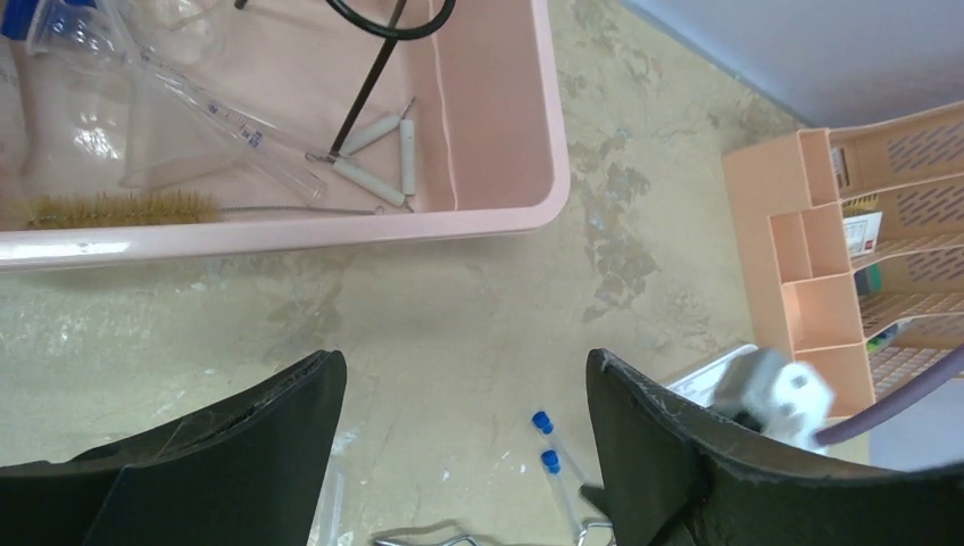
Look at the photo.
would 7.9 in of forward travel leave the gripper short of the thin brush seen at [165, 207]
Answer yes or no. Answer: no
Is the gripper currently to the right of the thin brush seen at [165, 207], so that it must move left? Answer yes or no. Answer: yes
